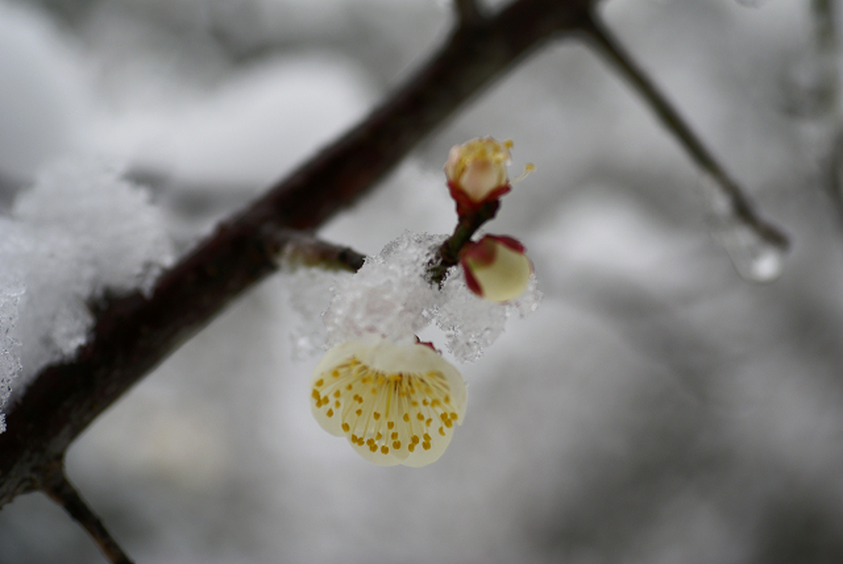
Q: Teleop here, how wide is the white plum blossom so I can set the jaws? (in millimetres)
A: 25 millimetres
